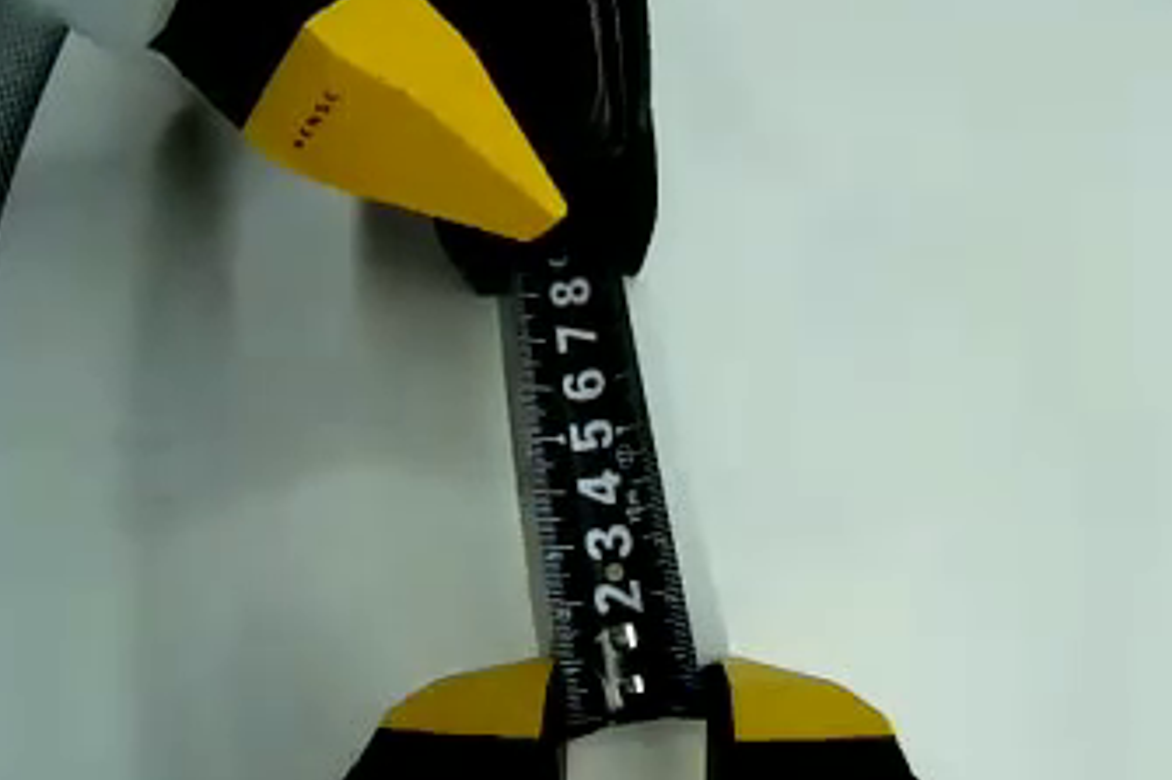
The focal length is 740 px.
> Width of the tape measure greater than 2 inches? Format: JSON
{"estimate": false}
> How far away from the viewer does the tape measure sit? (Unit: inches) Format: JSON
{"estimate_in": 4.7}
